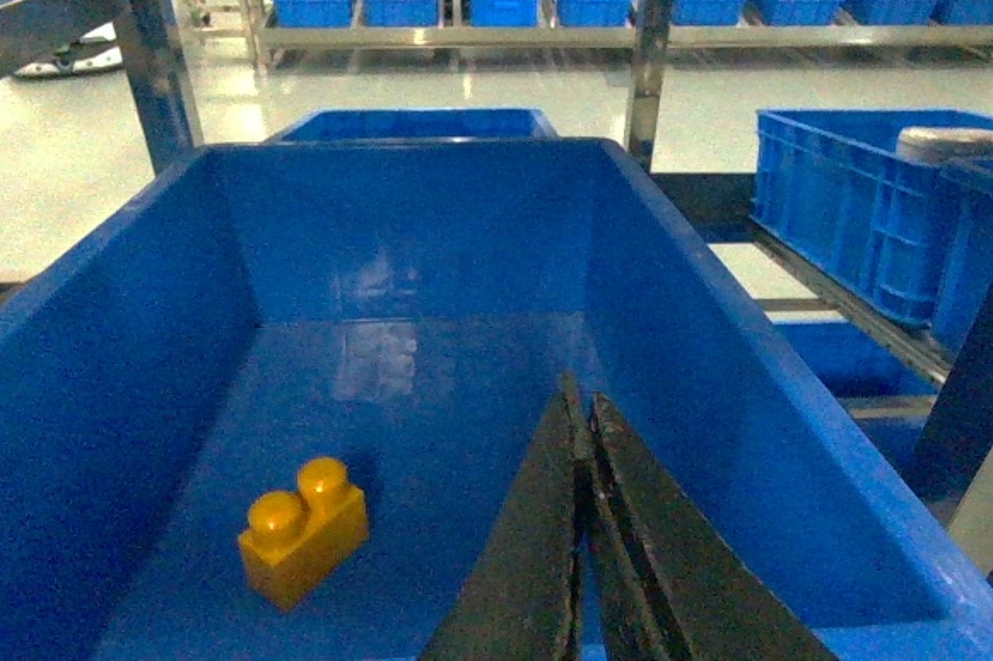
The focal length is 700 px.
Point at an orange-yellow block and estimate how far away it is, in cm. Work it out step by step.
Location: (301, 533)
Edge pixels: (248, 580), (350, 484)
Apparent span = √((350 - 248)² + (580 - 484)²) = 140 px
True span ≈ 7.3 cm
Depth = focal length · true span / apparent span = 700 · 7.3 / 140 = 36.5 cm
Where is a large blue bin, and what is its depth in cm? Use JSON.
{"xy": [376, 306], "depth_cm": 63.9}
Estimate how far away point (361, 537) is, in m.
0.405
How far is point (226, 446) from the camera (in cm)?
48.8
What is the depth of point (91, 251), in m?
0.381
